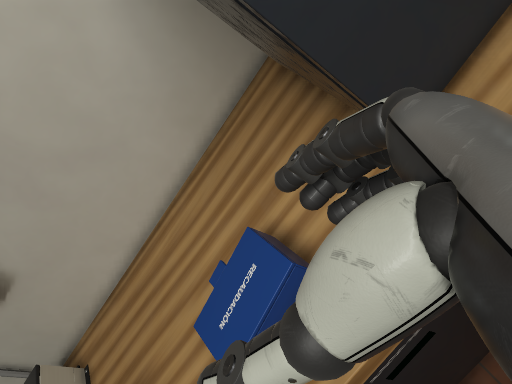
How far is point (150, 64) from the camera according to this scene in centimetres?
79.8

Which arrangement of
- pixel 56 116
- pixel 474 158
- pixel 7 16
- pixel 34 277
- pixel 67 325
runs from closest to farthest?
1. pixel 474 158
2. pixel 7 16
3. pixel 56 116
4. pixel 34 277
5. pixel 67 325

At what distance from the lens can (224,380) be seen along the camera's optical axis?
0.11 meters

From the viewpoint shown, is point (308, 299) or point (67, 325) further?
point (67, 325)

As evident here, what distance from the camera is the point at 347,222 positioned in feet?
0.27

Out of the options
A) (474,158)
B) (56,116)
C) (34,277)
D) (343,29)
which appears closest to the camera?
(474,158)

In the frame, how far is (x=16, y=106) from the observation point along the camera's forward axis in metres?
0.74

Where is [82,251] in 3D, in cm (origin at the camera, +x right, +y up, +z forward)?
(-39.1, -13.4, 94.5)

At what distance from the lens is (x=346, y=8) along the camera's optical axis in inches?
16.56

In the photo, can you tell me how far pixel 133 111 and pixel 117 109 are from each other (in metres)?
0.03

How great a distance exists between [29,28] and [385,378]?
3.392 ft

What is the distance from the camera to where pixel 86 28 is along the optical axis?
72.3 centimetres

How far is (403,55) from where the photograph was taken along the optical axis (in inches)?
18.93

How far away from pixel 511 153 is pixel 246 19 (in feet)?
1.50

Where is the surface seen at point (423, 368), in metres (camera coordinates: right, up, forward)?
(0.425, -0.448, 1.065)

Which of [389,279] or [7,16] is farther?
[7,16]

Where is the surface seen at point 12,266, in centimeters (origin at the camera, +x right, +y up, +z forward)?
(-51.8, -15.9, 89.3)

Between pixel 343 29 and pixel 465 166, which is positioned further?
pixel 343 29

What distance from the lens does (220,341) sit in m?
0.60

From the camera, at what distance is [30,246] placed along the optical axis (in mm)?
887

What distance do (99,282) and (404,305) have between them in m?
1.03

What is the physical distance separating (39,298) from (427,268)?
1059mm

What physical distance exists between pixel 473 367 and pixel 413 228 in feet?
4.54
